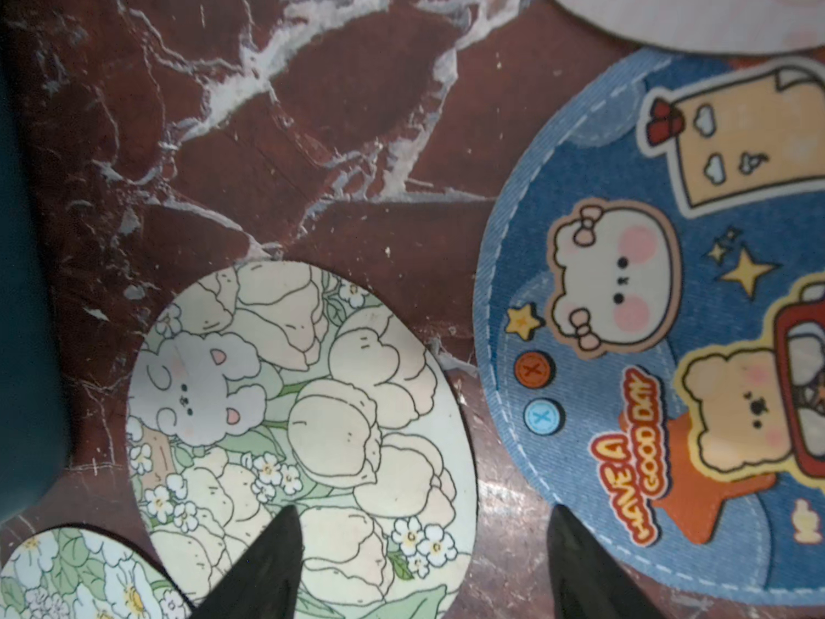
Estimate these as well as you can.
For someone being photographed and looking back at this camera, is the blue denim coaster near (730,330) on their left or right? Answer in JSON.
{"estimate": "left"}
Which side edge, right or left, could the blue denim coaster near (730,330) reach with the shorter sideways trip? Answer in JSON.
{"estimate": "right"}
